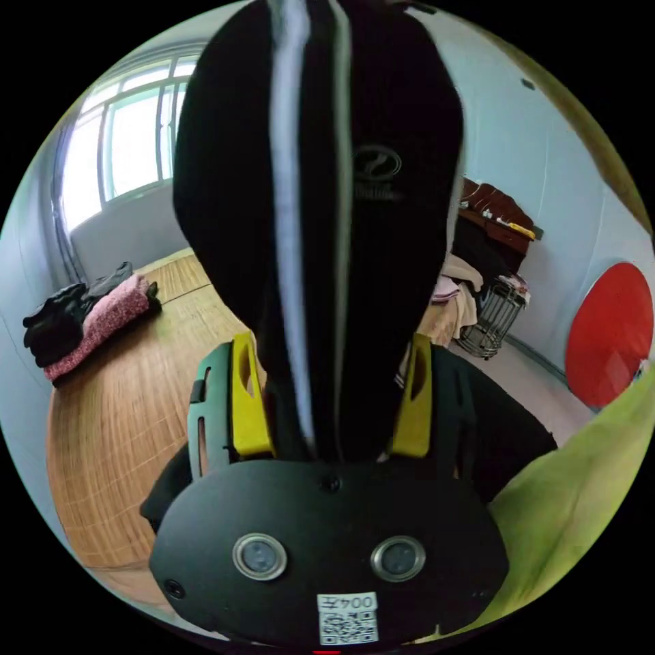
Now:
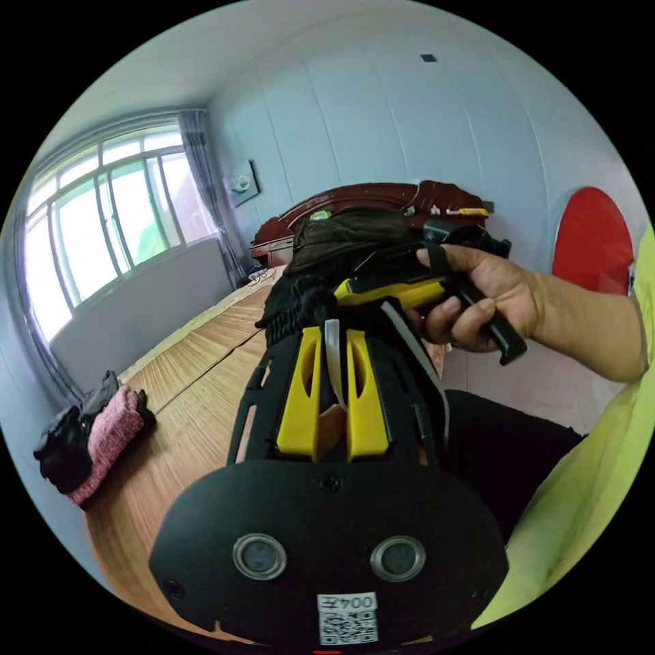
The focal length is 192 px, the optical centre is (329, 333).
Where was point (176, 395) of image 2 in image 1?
[188, 291]
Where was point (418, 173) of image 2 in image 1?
[483, 176]
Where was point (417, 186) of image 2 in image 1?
[478, 186]
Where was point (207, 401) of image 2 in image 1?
[219, 301]
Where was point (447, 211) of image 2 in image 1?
[498, 219]
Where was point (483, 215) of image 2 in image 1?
[530, 237]
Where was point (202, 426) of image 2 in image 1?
[206, 319]
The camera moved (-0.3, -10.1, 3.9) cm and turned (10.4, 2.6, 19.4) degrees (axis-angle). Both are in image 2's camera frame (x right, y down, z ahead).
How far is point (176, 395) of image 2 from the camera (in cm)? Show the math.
Match in image 1: (188, 291)
Lens distortion: too large to triangulate
Estimated depth ≈ 64.8 cm
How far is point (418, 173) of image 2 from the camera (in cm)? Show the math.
Match in image 1: (483, 176)
Lens distortion: too large to triangulate
Estimated depth ≈ 111.3 cm
